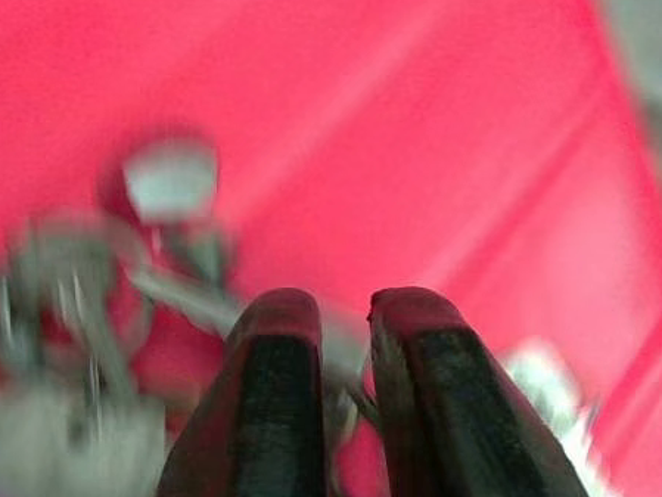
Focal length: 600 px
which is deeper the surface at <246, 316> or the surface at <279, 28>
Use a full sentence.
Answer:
When the surface at <246, 316> and the surface at <279, 28> are compared by camera distance, the farther is the surface at <279, 28>.
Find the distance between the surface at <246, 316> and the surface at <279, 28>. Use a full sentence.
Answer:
The distance separating the surface at <246, 316> and the surface at <279, 28> is roughly 10.2 centimetres.
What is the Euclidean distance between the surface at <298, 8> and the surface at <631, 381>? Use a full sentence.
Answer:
The distance of the surface at <298, 8> from the surface at <631, 381> is about 13.0 centimetres.
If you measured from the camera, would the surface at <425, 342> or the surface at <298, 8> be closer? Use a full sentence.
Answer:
Between the surface at <425, 342> and the surface at <298, 8>, the one more in the foreground is the surface at <425, 342>.
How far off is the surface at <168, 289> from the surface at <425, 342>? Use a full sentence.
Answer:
The distance of the surface at <425, 342> from the surface at <168, 289> is about 6.8 centimetres.
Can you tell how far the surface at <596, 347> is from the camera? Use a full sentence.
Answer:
From where the picture was taken, the surface at <596, 347> is about 14.5 centimetres away.
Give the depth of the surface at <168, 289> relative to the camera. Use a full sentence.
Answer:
The camera sees the surface at <168, 289> at a depth of 12.2 centimetres.
